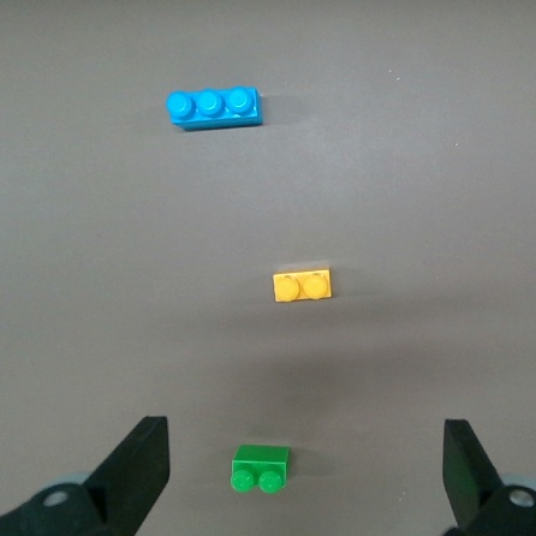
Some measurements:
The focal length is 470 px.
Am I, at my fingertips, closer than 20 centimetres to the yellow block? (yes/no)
No.
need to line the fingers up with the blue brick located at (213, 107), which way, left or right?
Left.
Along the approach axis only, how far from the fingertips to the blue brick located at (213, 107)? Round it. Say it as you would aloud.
Thirty-four centimetres.
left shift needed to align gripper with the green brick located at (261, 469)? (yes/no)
Yes.
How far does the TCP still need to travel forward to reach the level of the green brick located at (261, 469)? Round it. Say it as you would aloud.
Thirty-five centimetres.
